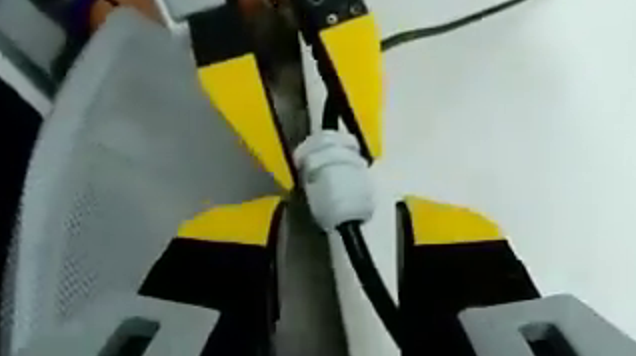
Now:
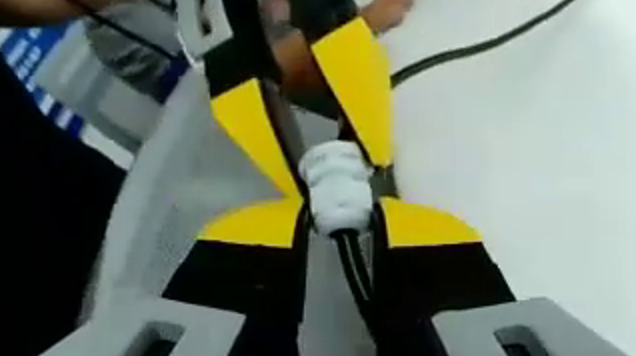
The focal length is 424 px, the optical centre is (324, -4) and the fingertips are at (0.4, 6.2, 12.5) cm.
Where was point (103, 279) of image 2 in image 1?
[24, 244]
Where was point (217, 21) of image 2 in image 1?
out of view
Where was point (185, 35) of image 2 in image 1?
out of view
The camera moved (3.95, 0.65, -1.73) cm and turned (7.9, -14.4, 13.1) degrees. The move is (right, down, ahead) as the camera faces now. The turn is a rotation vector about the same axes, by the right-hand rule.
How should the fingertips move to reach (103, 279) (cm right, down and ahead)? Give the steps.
In image 1: (24, 244)
Lens distortion: too large to triangulate
Estimated depth ≈ 19.0 cm
Right of the camera ≈ -13.5 cm
Down from the camera ≈ 17.3 cm
Offset = (right, down, depth) − fingertips = (-13.5, 17.3, 19.0) − (0.4, 6.2, 12.5) = (-13.9, 11.1, 6.5) cm
Is that point where the fingertips would close? no
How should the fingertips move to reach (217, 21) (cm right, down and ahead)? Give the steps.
In image 1: out of view, so can't triangulate
Estimated depth ≈ 17.1 cm
Right of the camera = (x − centre x) × depth / focal length = (217 − 324) × 17.1 / 424 = -4.3 cm
Down from the camera = (y − centre y) × depth / focal length = (21 − (-4)) × 17.1 / 424 = 1.0 cm
Offset = (right, down, depth) − fingertips = (-4.3, 1.0, 17.1) − (0.4, 6.2, 12.5) = (-4.7, -5.2, 4.6) cm
Is that point where the fingertips would close? no
